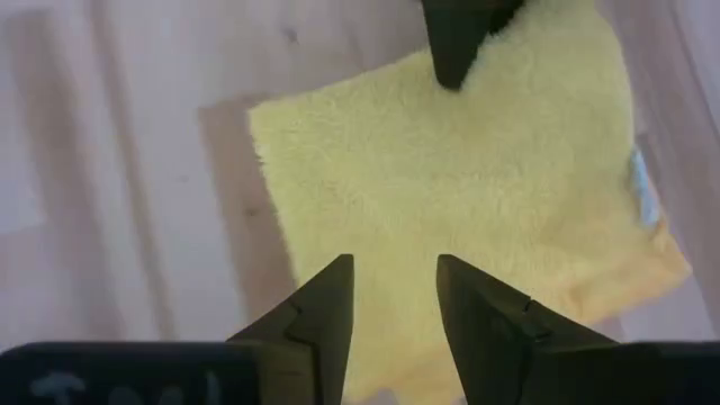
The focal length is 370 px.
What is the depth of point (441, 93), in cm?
17.0
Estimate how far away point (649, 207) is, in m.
0.172
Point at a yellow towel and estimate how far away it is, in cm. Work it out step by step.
Position in the image: (419, 172)
Opposite edges: (295, 277), (632, 146)
Apparent size = sqrt((632 - 295)**2 + (277 - 146)**2) = 362 px
Real size ~ 17.0 cm
Distance = focal length * real size / apparent size = 370 * 17.0 / 362 = 17.4 cm
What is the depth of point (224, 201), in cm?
17.0
